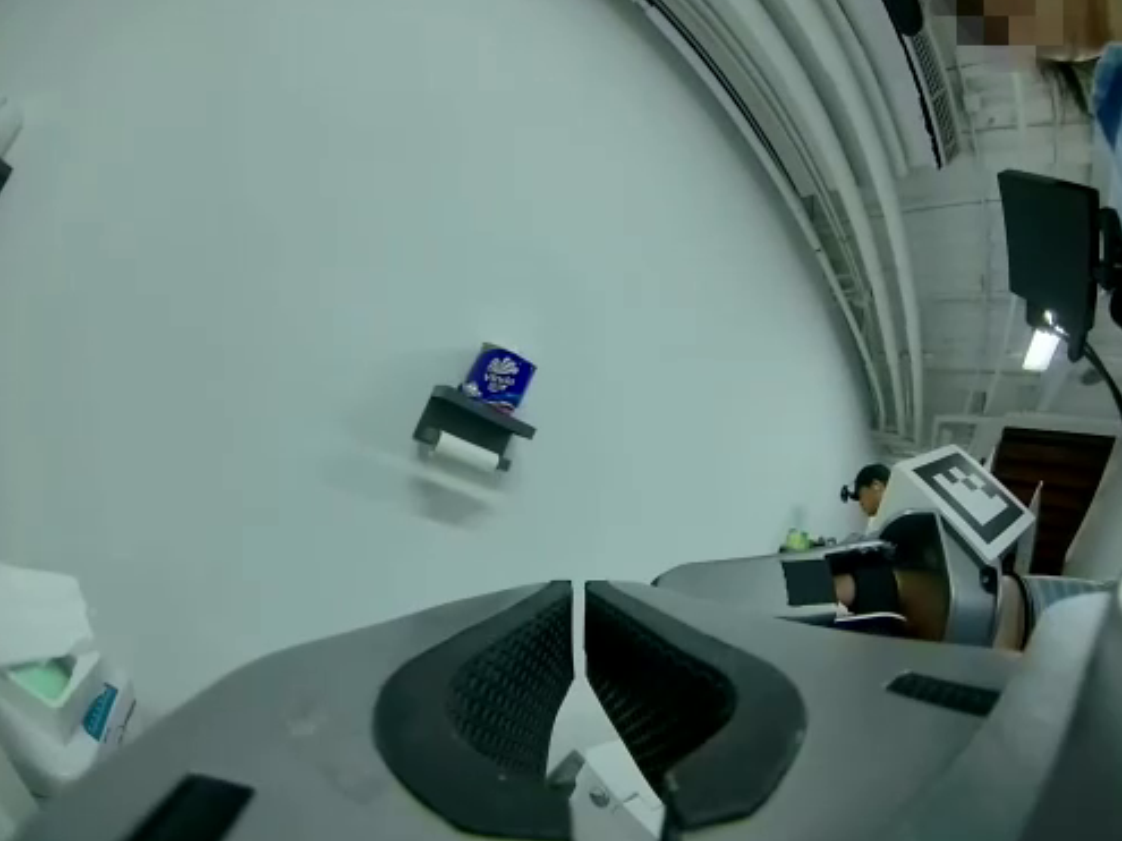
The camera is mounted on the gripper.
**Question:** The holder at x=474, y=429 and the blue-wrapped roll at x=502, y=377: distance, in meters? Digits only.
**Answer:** 0.135

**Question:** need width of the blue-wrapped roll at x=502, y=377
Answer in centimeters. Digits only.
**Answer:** 9.6

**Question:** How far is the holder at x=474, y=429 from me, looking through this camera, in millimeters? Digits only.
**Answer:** 614

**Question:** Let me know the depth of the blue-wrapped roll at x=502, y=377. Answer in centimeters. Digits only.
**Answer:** 53.6

